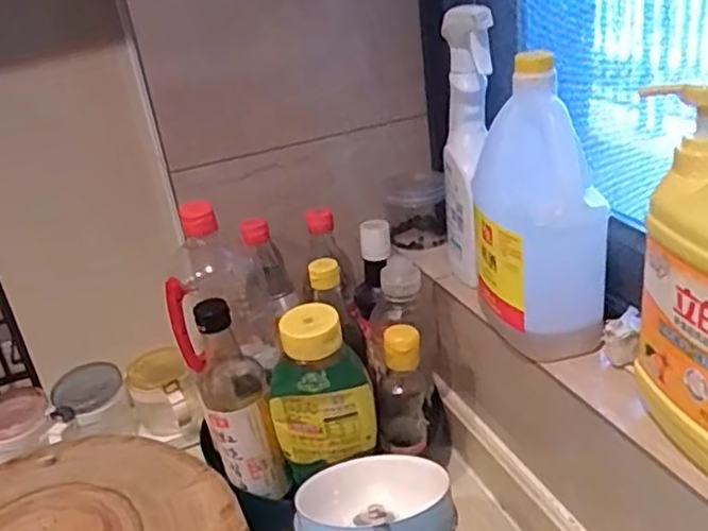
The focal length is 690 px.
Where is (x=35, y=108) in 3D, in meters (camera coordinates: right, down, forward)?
(-0.378, -0.186, 0.813)

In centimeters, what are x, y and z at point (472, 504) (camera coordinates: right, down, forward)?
(12.5, 25.3, 72.3)

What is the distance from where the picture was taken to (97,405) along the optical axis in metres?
0.80

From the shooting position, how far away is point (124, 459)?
0.72m

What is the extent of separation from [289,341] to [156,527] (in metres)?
0.23

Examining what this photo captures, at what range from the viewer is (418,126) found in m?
0.81

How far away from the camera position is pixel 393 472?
598mm

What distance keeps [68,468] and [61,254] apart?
1.660 feet

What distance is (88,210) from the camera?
3.468 feet

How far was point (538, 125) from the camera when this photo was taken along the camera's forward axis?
543 millimetres

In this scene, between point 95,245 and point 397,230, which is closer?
point 397,230

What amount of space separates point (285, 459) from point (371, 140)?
0.37 meters

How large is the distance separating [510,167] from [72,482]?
0.53m

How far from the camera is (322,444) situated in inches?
24.99

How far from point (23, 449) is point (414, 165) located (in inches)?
21.77

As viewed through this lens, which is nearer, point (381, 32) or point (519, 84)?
point (519, 84)

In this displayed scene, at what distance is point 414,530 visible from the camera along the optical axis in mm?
509

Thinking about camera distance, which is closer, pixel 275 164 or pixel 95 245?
pixel 275 164

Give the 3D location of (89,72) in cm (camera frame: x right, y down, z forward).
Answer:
(-28.1, -20.6, 73.0)

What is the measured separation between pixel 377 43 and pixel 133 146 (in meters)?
0.35

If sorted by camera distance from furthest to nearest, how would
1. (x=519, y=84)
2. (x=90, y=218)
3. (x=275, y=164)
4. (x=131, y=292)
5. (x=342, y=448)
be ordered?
(x=131, y=292) → (x=90, y=218) → (x=275, y=164) → (x=342, y=448) → (x=519, y=84)

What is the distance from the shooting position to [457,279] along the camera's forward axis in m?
0.74

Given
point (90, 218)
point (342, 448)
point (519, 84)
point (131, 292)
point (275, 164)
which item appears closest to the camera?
point (519, 84)
